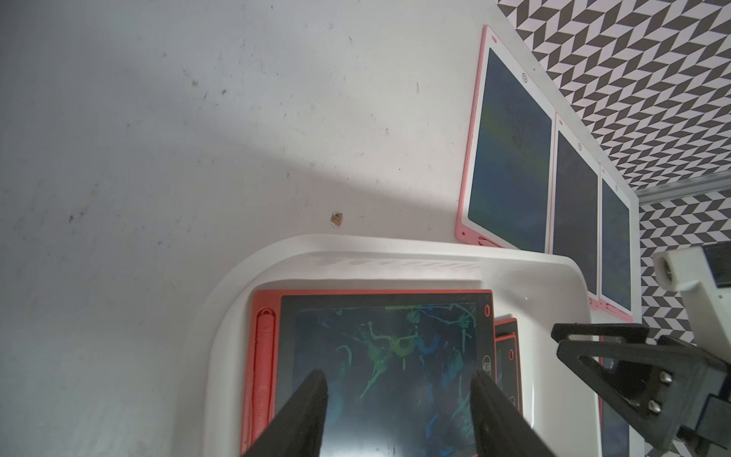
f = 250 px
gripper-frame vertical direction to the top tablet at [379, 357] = Down.
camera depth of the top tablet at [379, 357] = 19.2 cm.
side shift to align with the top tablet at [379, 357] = Left by 0.2 cm.
